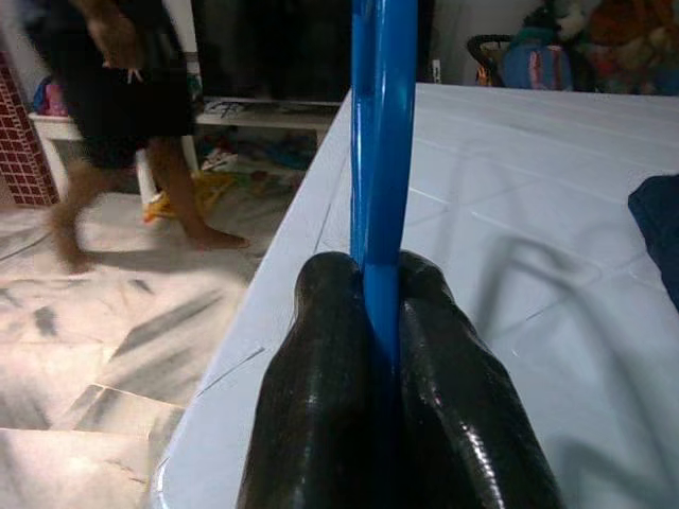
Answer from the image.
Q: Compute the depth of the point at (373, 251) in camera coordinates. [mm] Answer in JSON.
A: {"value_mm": 78}
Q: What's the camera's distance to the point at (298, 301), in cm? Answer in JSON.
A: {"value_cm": 8.2}
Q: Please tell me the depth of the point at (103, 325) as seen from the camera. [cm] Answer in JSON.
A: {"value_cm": 118.6}
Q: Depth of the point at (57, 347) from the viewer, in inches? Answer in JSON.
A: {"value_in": 43.7}
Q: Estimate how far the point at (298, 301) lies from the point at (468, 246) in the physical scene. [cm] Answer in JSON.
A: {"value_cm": 21.5}
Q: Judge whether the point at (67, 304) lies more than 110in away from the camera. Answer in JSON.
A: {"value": false}
